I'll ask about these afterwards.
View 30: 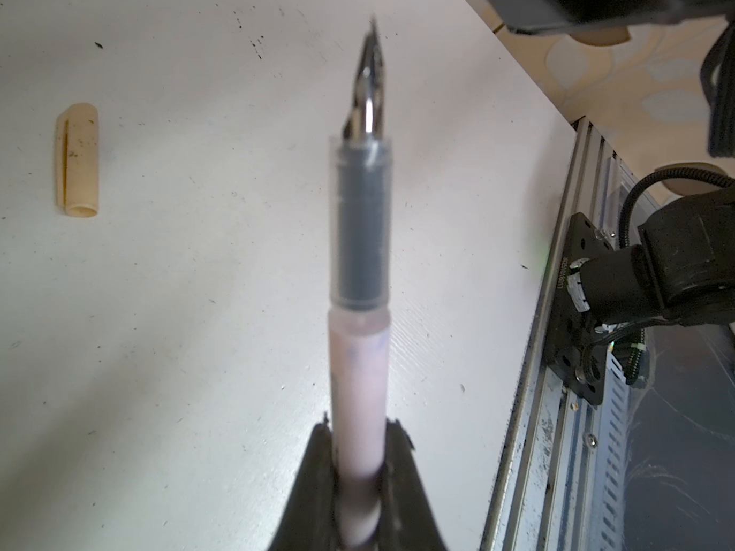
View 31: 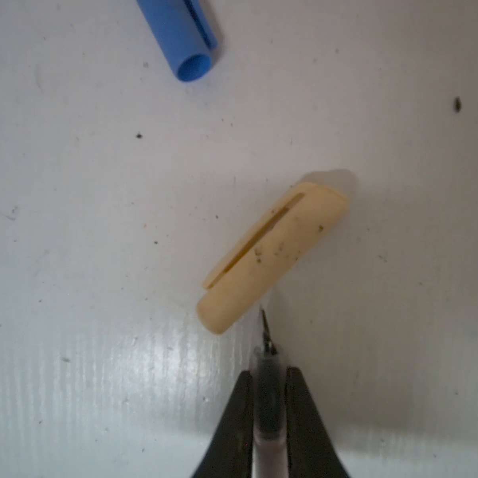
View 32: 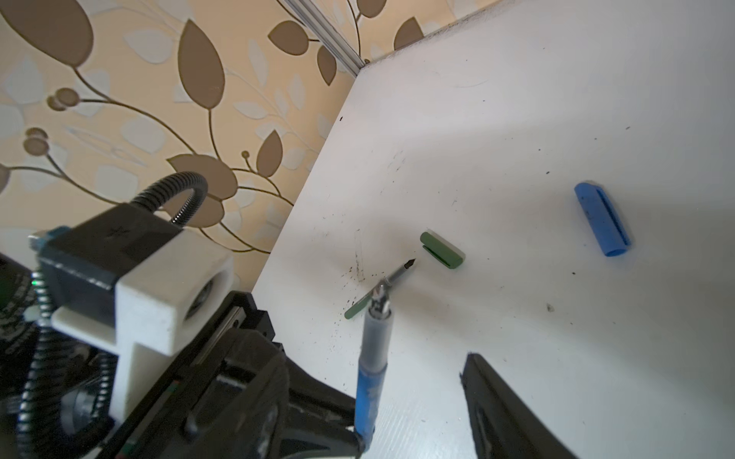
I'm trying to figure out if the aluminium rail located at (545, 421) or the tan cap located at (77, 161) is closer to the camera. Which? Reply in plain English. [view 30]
Looks like the tan cap.

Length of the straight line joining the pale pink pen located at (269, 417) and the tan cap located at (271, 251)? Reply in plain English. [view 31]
My estimate is 56mm.

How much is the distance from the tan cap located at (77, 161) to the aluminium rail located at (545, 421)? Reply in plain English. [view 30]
Roughly 358mm.

